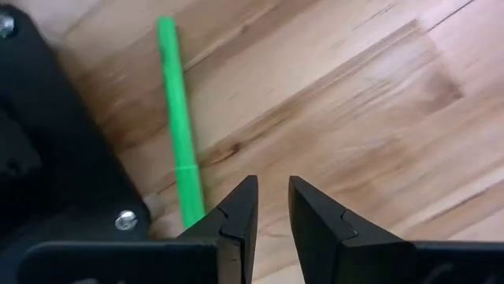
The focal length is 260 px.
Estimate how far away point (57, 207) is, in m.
0.116
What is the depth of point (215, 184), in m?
0.138
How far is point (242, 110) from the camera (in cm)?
13.3
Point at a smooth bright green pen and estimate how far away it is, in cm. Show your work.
Position in the image: (180, 161)
Opposite edges: (168, 123), (189, 120)
Apparent size = sqrt((189 - 168)^2 + (123 - 120)^2) = 21 px
Actual size: about 1.0 cm
Distance = focal length * actual size / apparent size = 260 * 1.0 / 21 = 12.4 cm
